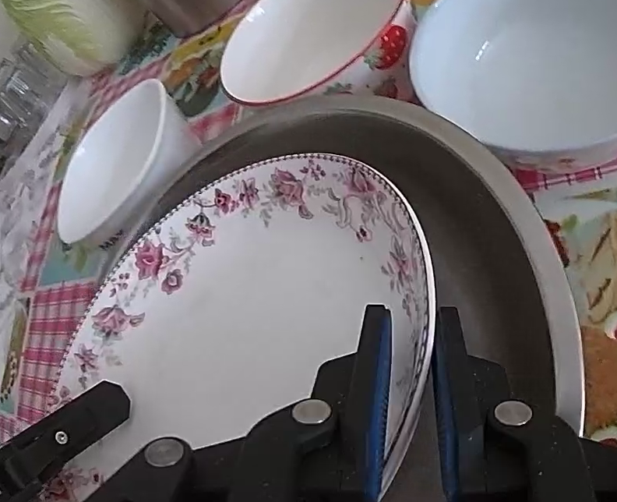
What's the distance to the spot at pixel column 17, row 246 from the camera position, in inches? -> Roughly 19.1 in.
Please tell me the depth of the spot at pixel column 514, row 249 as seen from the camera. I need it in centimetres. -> I'd estimate 12.2 cm.
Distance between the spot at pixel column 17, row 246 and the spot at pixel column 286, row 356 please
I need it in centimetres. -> That's roughly 45.9 cm.
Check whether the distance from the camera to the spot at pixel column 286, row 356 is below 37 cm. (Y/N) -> Y
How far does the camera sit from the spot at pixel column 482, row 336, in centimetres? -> I'd say 12.9 cm.
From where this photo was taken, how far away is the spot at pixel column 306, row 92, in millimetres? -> I'd estimate 200 mm.
